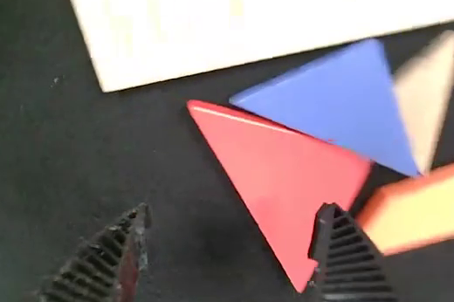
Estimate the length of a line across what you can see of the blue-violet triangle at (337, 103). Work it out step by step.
Actual span ≈ 3.4 cm
Opposite edges: (323, 140), (363, 41)
Span in the image = √((363 − 323)² + (140 − 41)²) = 107 px
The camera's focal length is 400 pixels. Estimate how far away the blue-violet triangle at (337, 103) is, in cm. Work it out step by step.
Distance from the camera = focal length × actual span / span in the image = 400 × 3.4 / 107 = 12.7 cm
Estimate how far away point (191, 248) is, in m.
0.176
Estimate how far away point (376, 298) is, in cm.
8.6
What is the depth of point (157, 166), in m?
0.156
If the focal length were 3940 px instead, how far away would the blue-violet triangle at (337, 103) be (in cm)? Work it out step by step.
Distance from the camera = focal length × actual span / span in the image = 3940 × 3.4 / 107 = 125.2 cm
